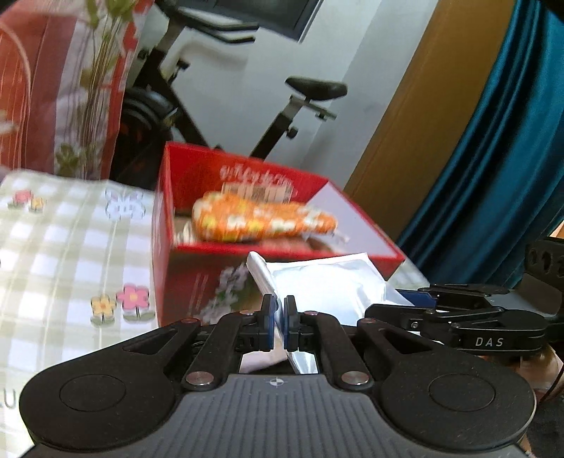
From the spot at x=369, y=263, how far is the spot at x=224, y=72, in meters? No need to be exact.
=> 1.21m.
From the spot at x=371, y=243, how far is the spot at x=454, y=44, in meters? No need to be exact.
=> 0.80m.
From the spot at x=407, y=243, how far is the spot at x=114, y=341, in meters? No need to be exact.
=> 1.01m.
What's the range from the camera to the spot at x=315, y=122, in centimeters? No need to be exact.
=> 128cm.
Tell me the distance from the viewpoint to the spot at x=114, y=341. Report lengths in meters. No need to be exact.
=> 0.22m.
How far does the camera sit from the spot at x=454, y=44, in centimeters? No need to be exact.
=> 54cm.
